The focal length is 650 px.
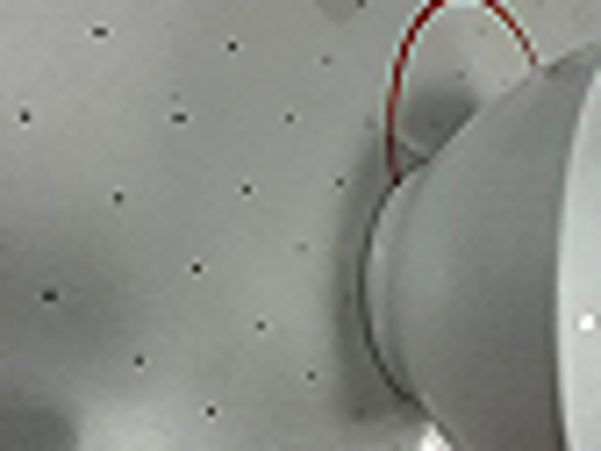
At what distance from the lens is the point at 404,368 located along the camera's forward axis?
0.19m

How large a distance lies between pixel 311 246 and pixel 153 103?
0.06 m

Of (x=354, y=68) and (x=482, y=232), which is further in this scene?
(x=354, y=68)

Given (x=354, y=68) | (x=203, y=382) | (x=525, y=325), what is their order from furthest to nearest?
(x=354, y=68)
(x=203, y=382)
(x=525, y=325)

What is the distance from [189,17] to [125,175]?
4.3cm

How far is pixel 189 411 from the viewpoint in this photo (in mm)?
157

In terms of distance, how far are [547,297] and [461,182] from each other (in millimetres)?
40

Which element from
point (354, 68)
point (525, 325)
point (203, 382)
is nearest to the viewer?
point (525, 325)

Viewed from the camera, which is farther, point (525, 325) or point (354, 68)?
point (354, 68)

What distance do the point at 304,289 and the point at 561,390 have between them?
0.08 m

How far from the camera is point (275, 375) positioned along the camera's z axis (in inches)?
6.92

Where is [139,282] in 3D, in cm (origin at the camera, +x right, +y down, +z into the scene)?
(-3.6, 1.3, 14.9)

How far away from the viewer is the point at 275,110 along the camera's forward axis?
178 mm

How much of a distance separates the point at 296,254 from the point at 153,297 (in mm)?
46

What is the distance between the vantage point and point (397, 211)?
197 millimetres

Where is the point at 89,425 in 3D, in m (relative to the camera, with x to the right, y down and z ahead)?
(-0.045, 0.043, 0.140)

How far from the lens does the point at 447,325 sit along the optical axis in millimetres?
152

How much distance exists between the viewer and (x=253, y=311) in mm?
171

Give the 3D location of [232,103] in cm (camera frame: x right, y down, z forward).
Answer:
(-1.7, -3.1, 16.8)

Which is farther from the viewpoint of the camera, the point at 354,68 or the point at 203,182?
the point at 354,68

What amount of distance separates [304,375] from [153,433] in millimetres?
48

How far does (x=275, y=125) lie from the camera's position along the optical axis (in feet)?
0.58

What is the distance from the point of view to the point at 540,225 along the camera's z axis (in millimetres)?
130
